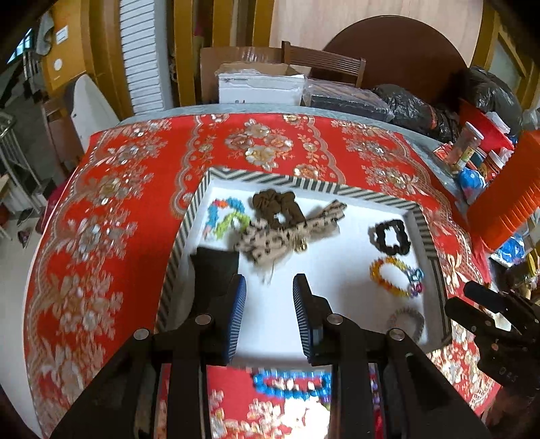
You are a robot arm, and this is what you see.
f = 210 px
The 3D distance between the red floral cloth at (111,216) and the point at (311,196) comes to 31 cm.
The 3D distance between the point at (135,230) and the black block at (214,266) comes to 14 cm.
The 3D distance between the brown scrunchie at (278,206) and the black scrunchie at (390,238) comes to 17 cm.
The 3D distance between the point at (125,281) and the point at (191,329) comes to 19 cm.
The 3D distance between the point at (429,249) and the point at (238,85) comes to 62 cm.
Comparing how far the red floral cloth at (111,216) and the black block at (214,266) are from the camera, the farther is the red floral cloth.
